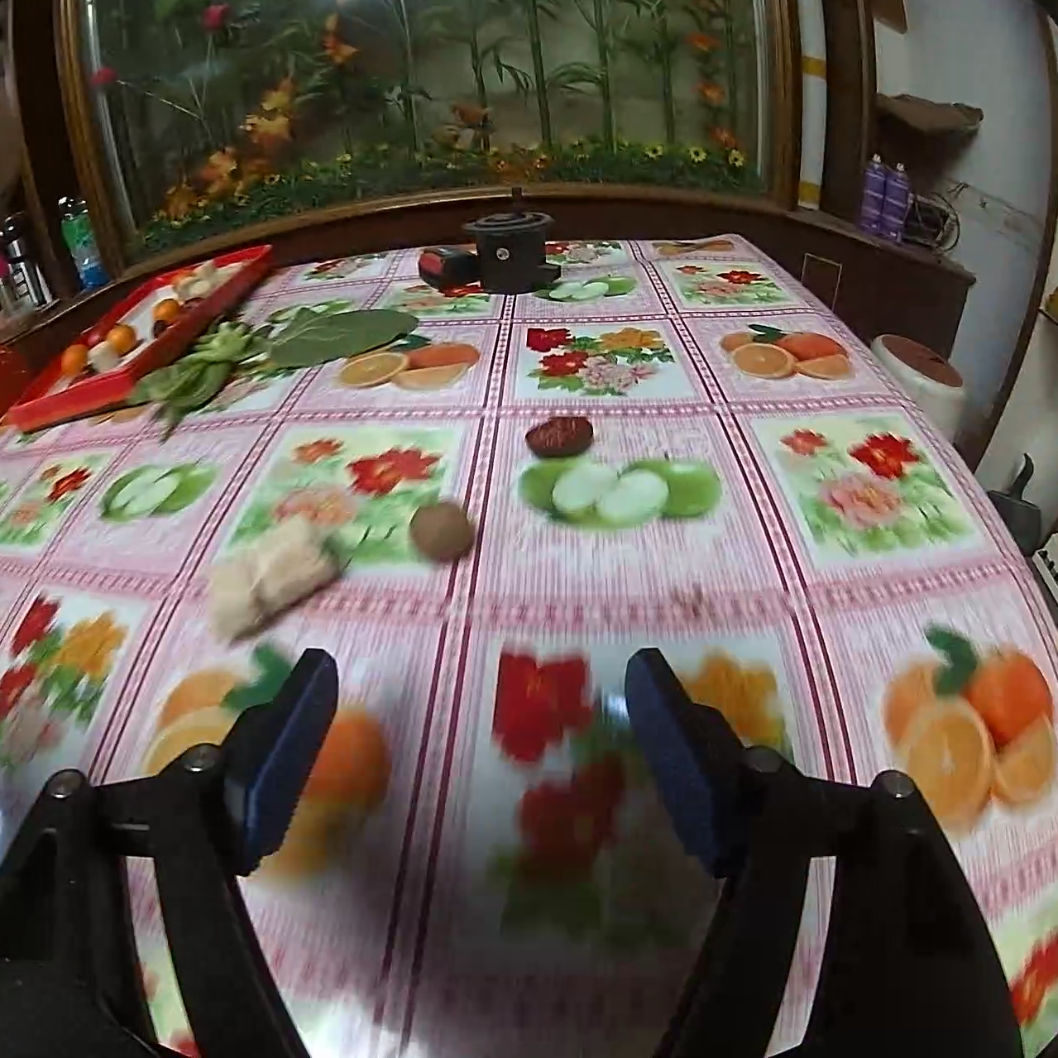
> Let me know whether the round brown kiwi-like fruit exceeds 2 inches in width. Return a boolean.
False
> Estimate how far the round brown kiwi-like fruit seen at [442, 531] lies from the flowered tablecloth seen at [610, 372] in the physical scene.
6.3 inches
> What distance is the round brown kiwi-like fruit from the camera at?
7.1 inches
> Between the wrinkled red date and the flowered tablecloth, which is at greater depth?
The flowered tablecloth
